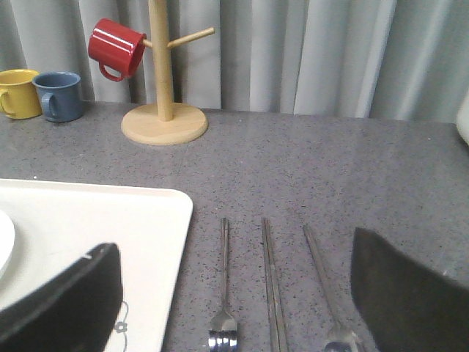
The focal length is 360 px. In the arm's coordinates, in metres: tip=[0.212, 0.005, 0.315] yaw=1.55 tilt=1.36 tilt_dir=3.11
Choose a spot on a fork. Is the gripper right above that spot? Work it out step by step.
Fork: pixel (223, 293)
Going straight down, the gripper lands: below the image
Offset right in the image ≈ -0.013 m
Offset up in the image ≈ 0.149 m
Image right, in the arm's axes = (cos(yaw), sin(yaw)) = (cos(1.55), sin(1.55)) = (0.021, 1.000)
Image up, in the arm's axes = (-sin(yaw), cos(yaw)) = (-1.000, 0.021)
Move = offset right × image right + offset up × image up = -0.013 × (0.021, 1.000) + 0.149 × (-1.000, 0.021) = (-0.149, -0.010) m
Goal = tip + move = (0.212, 0.005) + (-0.149, -0.010) = (0.063, -0.005) m
Length of the move = √((-0.149)² + (-0.010)²) = 0.149 m
Lined up (within 0.02 m)? 0.149 ≥ 0.02, so no
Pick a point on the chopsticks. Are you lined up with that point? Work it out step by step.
Chopsticks: pixel (272, 286)
Going straight down, the gripper lands: below the image
Offset right in the image ≈ 0.035 m
Offset up in the image ≈ 0.160 m
Image right, in the arm's axes = (cos(yaw), sin(yaw)) = (cos(1.55), sin(1.55)) = (0.021, 1.000)
Image up, in the arm's axes = (-sin(yaw), cos(yaw)) = (-1.000, 0.021)
Move = offset right × image right + offset up × image up = 0.035 × (0.021, 1.000) + 0.160 × (-1.000, 0.021) = (-0.159, 0.038) m
Goal = tip + move = (0.212, 0.005) + (-0.159, 0.038) = (0.053, 0.043) m
Length of the move = √((-0.159)² + 0.038²) = 0.163 m
Lined up (within 0.02 m)? 0.163 ≥ 0.02, so no
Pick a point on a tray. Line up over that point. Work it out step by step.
Tray: pixel (95, 219)
Going straight down, the gripper lands: below the image
Offset right in the image ≈ -0.165 m
Offset up in the image ≈ 0.247 m
Image right, in the arm's axes = (cos(yaw), sin(yaw)) = (cos(1.55), sin(1.55)) = (0.021, 1.000)
Image up, in the arm's axes = (-sin(yaw), cos(yaw)) = (-1.000, 0.021)
Move = offset right × image right + offset up × image up = -0.165 × (0.021, 1.000) + 0.247 × (-1.000, 0.021) = (-0.250, -0.160) m
Goal = tip + move = (0.212, 0.005) + (-0.250, -0.160) = (-0.038, -0.155) m
Length of the move = √((-0.250)² + (-0.160)²) = 0.297 m
Lined up before the move (within 0.02 m)? 0.297 ≥ 0.02, so no
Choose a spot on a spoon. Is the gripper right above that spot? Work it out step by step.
Spoon: pixel (326, 289)
Going straight down, the gripper lands: below the image
Offset right in the image ≈ 0.088 m
Offset up in the image ≈ 0.157 m
Image right, in the arm's axes = (cos(yaw), sin(yaw)) = (cos(1.55), sin(1.55)) = (0.021, 1.000)
Image up, in the arm's axes = (-sin(yaw), cos(yaw)) = (-1.000, 0.021)
Move = offset right × image right + offset up × image up = 0.088 × (0.021, 1.000) + 0.157 × (-1.000, 0.021) = (-0.155, 0.091) m
Goal = tip + move = (0.212, 0.005) + (-0.155, 0.091) = (0.057, 0.096) m
Length of the move = √((-0.155)² + 0.091²) = 0.180 m
Lined up (within 0.02 m)? 0.180 ≥ 0.02, so no
